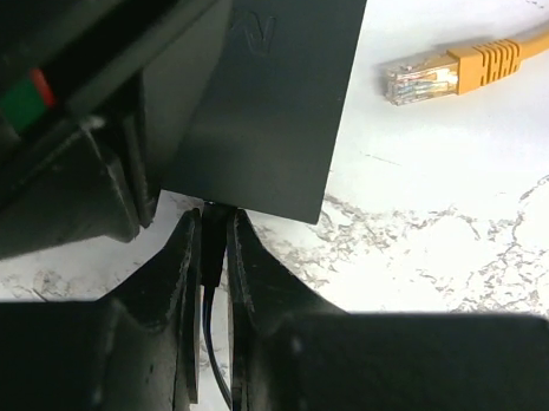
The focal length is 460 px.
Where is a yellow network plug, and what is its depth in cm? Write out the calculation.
Position in the image: (462, 70)
Endpoints: (487, 44), (499, 79)
Span in pixels = sqrt((499 - 487)^2 + (79 - 44)^2) = 37 px
True span ≈ 1.2 cm
Depth = focal length * true span / span in pixels = 460 * 1.2 / 37 = 14.9 cm
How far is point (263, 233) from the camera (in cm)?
15.5
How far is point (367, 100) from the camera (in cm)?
15.8
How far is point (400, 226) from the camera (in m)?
0.158
